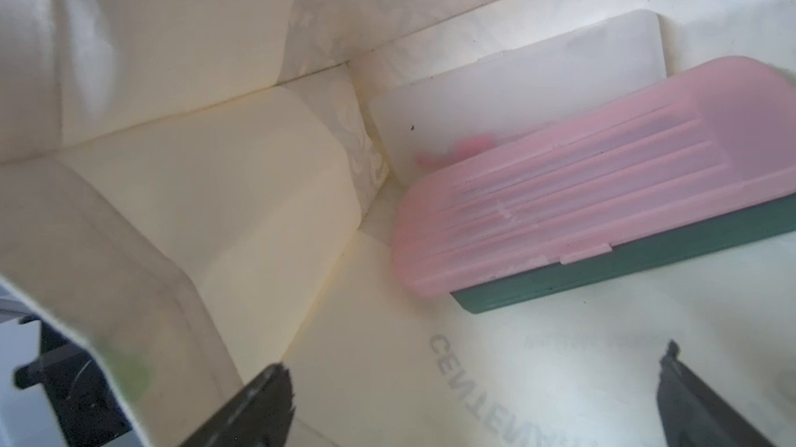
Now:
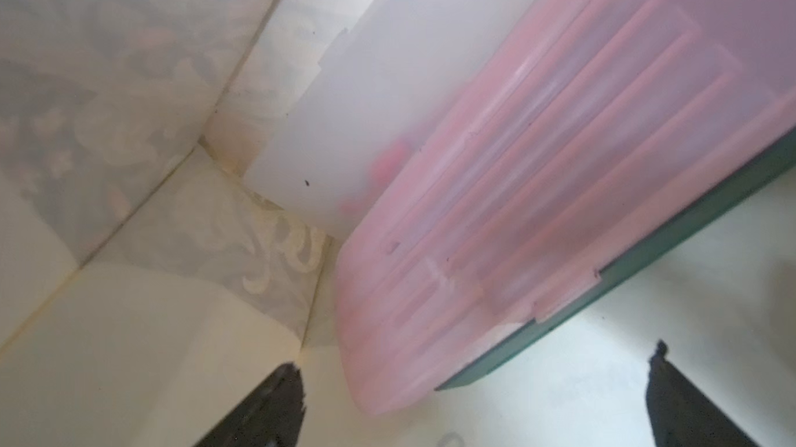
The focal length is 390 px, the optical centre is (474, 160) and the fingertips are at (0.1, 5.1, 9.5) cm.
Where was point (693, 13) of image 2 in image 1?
[716, 133]
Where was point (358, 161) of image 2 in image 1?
[452, 134]
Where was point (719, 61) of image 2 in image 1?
[721, 157]
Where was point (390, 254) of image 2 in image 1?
[465, 193]
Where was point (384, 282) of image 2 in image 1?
[453, 208]
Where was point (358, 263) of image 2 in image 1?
[433, 192]
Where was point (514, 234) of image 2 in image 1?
[570, 205]
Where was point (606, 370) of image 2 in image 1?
[574, 334]
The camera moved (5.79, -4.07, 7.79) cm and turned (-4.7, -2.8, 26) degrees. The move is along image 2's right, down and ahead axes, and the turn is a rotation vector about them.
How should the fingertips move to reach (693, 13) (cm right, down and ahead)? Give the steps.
In image 1: (716, 133)
Lens distortion: small
Without the rotation = (716, 133) rotated by (4.7, 2.8, -26) degrees = (702, -13)
Disparity in y = -13 - 13 = -26 px
Pixels from centre = -13 - 160 = -173 px
Depth = (focal length * move down - pixels from centre * move ahead) / disparity = (390 * (-4.07) - (-173) * 7.79) / (-26) = (-1587.3 - (-1347.67)) / (-26) = -239.63 / (-26) = 9.2 cm
Right of the camera: about 5.2 cm
Down from the camera: about -3.3 cm
From the fingertips = (right, down, depth) - fingertips = (5.2, -3.3, 9.2) - (0.1, 5.1, 9.5) = (5.1, -8.4, -0.3) cm
Between the fingers? no
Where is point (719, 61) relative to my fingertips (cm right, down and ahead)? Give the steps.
In image 1: (721, 157)
Lens distortion: small, but non-square pixels can throw off triangulation
Estimated depth: about 9.2 cm
Right of the camera = (x - centre x) * depth / focal length = (719 - 474) * 9.2 / 390 = 5.8 cm
Down from the camera = (y - centre y) * depth / focal length = (61 - 160) * 9.2 / 390 = -2.3 cm
From the fingertips = (right, down, depth) - fingertips = (5.8, -2.3, 9.2) - (0.1, 5.1, 9.5) = (5.7, -7.4, -0.3) cm
Between the fingers? no
